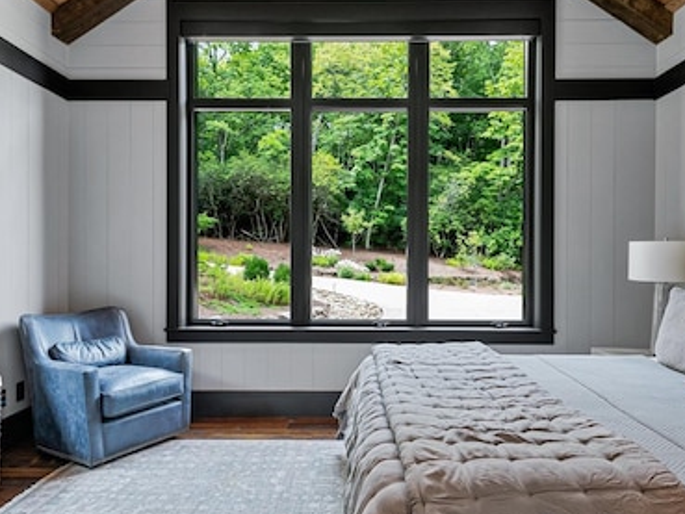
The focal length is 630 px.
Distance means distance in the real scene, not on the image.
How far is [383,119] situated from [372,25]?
25.4 inches

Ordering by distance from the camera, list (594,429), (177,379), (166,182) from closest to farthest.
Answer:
(594,429)
(177,379)
(166,182)

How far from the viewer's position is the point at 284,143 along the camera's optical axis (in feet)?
15.1

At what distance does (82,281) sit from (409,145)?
2517 mm

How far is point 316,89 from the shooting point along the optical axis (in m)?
4.56

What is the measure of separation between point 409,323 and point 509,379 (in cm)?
223

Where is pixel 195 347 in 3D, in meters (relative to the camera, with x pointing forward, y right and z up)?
(4.43, -1.03, -0.64)

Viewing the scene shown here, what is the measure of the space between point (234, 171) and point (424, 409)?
3.13 metres

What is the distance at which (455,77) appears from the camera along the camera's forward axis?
14.9ft

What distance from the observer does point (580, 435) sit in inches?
62.4

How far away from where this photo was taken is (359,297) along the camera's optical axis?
4558 millimetres

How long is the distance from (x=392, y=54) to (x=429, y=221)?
1.23 meters

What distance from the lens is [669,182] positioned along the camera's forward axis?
4.21 m

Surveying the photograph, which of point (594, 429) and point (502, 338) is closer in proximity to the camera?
point (594, 429)

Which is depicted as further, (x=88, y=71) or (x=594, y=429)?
(x=88, y=71)

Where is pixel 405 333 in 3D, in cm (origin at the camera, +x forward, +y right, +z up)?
(440, 45, -54)

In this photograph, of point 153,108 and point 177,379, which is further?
point 153,108

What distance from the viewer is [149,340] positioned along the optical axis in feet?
14.6

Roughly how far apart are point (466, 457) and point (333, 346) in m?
3.02

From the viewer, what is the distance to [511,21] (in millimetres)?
4386

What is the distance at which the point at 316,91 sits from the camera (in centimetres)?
456

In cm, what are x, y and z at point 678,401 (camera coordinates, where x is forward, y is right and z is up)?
(217, 118, -51)

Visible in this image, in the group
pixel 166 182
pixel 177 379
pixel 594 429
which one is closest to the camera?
pixel 594 429
